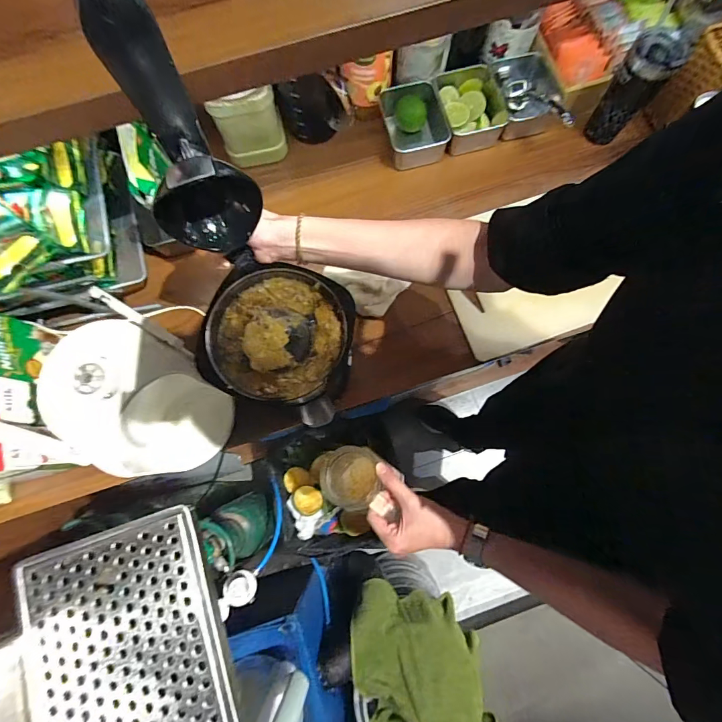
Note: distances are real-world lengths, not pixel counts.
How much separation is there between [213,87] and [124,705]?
22.73 inches

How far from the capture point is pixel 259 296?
1.483 feet

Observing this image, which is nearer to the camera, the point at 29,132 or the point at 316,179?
the point at 29,132

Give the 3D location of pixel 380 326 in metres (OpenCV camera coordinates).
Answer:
(0.034, -0.059, 0.645)

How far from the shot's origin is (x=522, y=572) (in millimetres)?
413

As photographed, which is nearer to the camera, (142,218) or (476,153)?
(142,218)

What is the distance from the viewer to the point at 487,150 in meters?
0.72

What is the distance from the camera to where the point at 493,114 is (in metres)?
0.71

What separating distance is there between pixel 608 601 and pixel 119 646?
1.497 ft

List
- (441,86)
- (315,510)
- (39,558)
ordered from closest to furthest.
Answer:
1. (39,558)
2. (441,86)
3. (315,510)

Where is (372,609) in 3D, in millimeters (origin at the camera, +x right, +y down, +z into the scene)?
(25, 531, 805)

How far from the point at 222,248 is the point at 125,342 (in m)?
0.23

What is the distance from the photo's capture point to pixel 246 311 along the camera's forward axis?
0.45m

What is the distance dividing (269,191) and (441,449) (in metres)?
1.05

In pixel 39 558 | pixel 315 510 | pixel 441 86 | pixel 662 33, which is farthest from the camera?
pixel 315 510

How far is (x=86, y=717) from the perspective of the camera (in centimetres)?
32.1

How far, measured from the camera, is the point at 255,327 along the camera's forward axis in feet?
1.28

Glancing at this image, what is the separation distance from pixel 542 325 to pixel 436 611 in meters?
0.68

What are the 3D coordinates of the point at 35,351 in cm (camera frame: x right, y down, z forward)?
(-48.4, -1.3, 56.1)

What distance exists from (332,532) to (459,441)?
0.53 meters

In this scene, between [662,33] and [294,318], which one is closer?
[294,318]

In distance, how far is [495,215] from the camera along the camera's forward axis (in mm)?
373

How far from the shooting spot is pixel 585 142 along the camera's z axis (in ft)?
2.33
